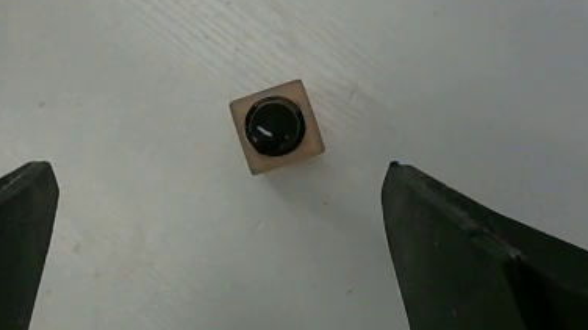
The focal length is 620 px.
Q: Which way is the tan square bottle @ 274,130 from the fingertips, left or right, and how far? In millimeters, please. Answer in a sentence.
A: To be in line with the tan square bottle @ 274,130, the fingertips should slide 21 mm right.
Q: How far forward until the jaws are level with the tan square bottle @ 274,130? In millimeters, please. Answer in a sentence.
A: Measured along the approach axis, the fingertips are short of the tan square bottle @ 274,130 by 54 mm.
